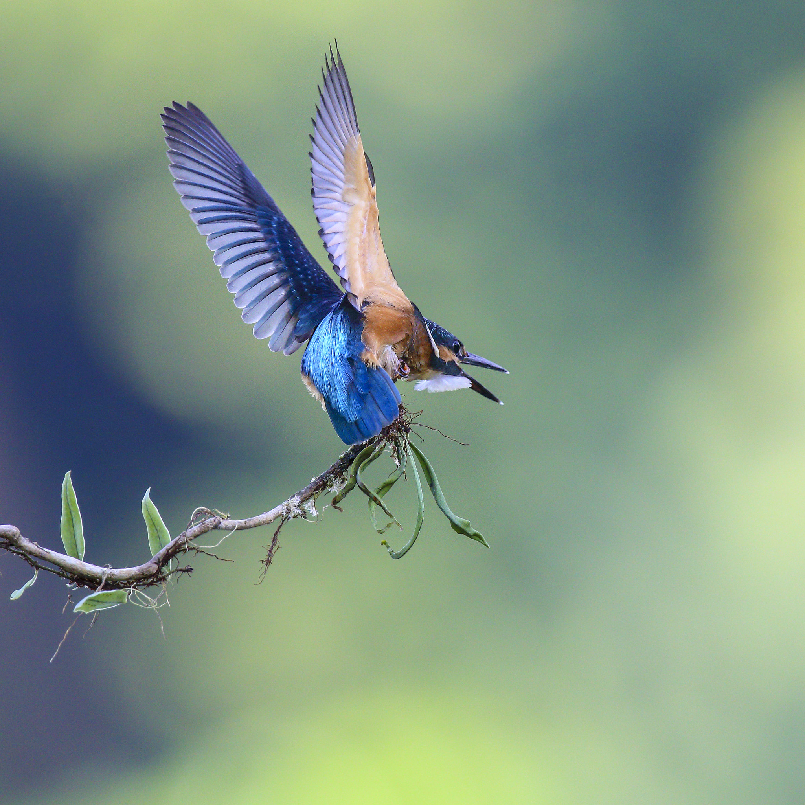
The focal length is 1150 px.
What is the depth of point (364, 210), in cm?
47.2
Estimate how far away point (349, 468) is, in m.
0.429
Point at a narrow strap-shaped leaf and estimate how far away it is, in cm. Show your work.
Position in the image: (418, 516)
Edge pixels: (401, 558), (407, 440)
Size in pixels = sqrt((407 - 401)^2 + (558 - 440)^2) = 118 px
Real size ≈ 4.3 cm
Depth = focal length * real size / size in pixels = 1150 * 4.3 / 118 = 41.9 cm
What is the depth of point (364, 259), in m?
0.476
